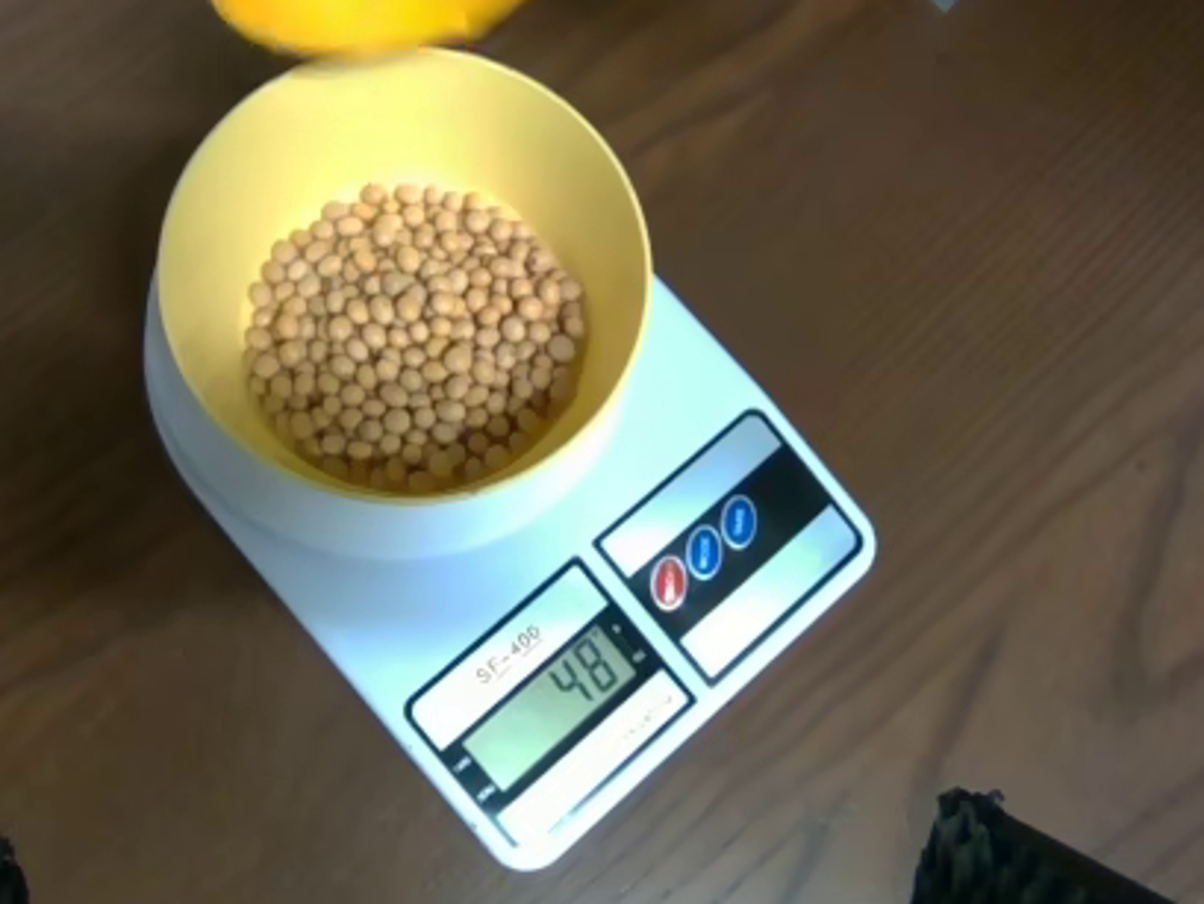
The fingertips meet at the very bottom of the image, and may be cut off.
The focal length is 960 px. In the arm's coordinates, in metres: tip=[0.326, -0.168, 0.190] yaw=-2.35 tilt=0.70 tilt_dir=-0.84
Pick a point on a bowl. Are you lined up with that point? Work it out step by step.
Bowl: pixel (410, 119)
Spot straight below the gripper: (439, 802)
Error right in the image ≈ -0.011 m
Error up in the image ≈ 0.179 m
Image right, in the arm's axes = (cos(yaw), sin(yaw)) = (cos(-2.35), sin(-2.35)) = (-0.703, -0.711)
Image up, in the arm's axes = (-sin(yaw), cos(yaw)) = (0.711, -0.703)
Move = error right * image right + error up * image up = -0.011 * (-0.703, -0.711) + 0.179 * (0.711, -0.703) = (0.135, -0.118) m
Target = tip + move = (0.326, -0.168) + (0.135, -0.118) = (0.461, -0.286) m
Length of the move = sqrt(0.135^2 + (-0.118)^2) = 0.179 m
Lined up (within 0.02 m)? 0.179 >= 0.02, so no
